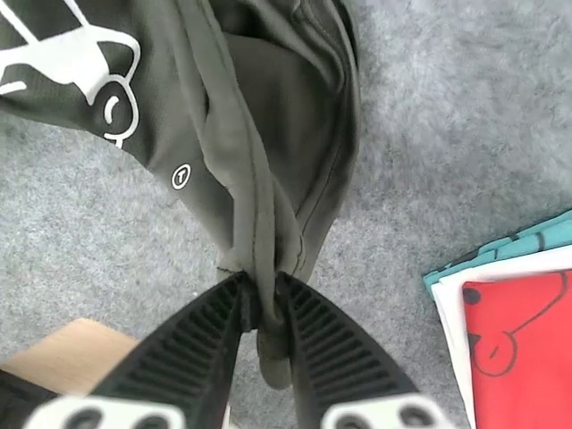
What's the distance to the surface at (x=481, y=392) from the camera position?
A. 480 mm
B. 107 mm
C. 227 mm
C
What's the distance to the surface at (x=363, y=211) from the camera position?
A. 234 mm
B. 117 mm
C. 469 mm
A
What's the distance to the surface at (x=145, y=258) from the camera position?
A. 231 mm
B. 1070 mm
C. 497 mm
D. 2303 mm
A
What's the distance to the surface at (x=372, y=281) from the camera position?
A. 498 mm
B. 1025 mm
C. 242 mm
C
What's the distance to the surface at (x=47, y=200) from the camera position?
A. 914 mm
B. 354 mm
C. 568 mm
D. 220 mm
D
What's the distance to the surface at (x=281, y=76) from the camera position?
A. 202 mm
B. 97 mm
A
